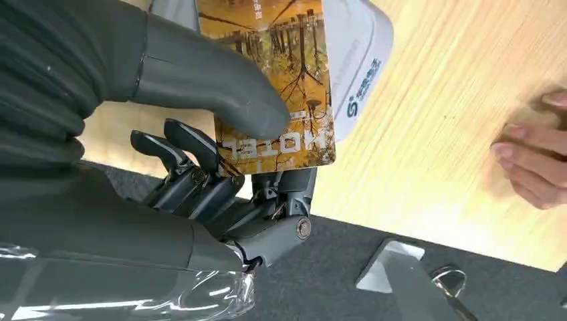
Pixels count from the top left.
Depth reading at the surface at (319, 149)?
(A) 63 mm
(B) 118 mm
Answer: (B)
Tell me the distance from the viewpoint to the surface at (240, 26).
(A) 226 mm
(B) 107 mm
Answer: (B)
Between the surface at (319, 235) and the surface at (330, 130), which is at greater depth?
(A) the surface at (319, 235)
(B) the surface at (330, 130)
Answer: (A)
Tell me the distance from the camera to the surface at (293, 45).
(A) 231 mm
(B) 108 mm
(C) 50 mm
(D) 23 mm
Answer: (B)
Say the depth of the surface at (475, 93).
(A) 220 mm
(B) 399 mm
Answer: (A)
